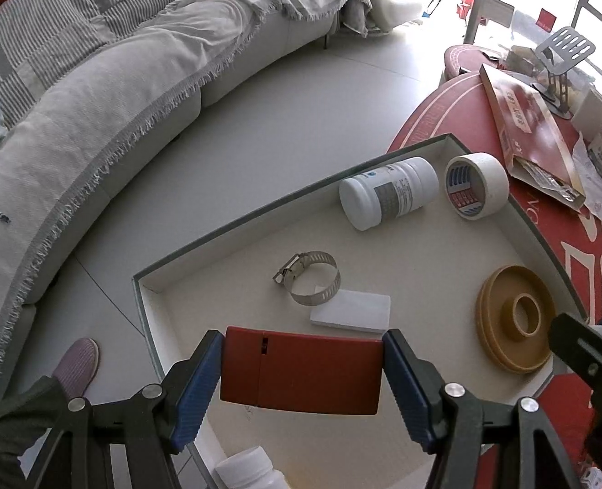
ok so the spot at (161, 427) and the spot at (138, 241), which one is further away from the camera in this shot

It would be the spot at (138, 241).

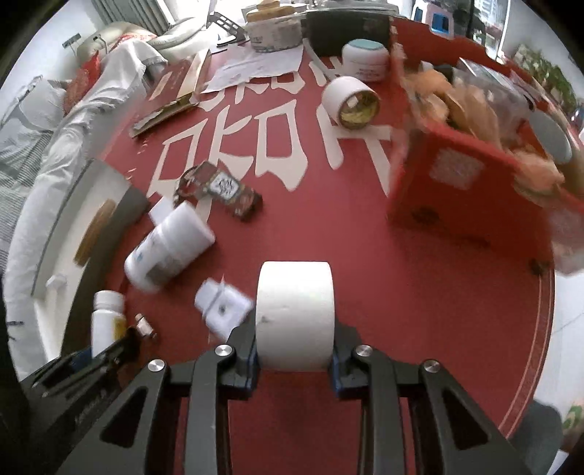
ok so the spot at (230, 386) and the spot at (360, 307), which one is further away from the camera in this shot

It would be the spot at (360, 307).

